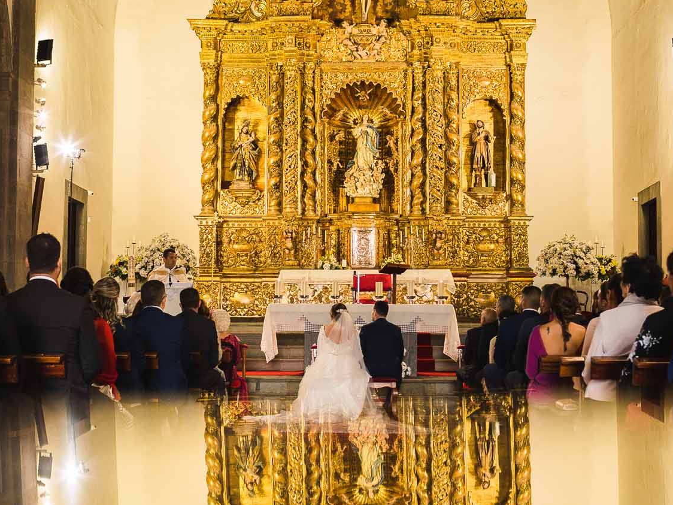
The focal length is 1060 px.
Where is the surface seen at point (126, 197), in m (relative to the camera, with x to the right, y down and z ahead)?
(-3.55, -0.92, 17.99)

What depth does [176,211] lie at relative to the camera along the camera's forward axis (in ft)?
59.2

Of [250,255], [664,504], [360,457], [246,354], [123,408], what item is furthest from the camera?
[250,255]

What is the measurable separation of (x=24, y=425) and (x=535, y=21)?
14.2 meters

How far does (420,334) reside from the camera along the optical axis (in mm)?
14021

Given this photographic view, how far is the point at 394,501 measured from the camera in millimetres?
2713

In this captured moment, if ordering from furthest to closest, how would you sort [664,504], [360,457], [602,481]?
[360,457]
[602,481]
[664,504]

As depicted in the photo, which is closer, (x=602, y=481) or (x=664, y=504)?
(x=664, y=504)

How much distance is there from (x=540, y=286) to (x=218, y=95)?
6259 mm

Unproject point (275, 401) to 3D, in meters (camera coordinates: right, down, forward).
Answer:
(-0.54, 1.33, 9.44)

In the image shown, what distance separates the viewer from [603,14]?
59.0ft

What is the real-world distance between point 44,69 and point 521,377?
25.9 feet

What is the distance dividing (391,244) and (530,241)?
107 inches

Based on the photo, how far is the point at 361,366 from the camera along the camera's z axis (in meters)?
8.96

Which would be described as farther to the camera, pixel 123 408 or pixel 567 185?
pixel 567 185

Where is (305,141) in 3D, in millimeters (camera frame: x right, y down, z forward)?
(-493, -1785, 17104)

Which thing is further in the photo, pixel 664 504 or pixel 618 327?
pixel 618 327

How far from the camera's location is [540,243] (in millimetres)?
18068

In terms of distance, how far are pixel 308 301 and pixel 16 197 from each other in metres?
5.09

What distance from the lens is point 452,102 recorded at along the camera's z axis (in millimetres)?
17190

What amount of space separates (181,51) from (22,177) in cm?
726

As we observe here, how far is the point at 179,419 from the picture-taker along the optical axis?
5.55 meters

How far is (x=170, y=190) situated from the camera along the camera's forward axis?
18107 mm
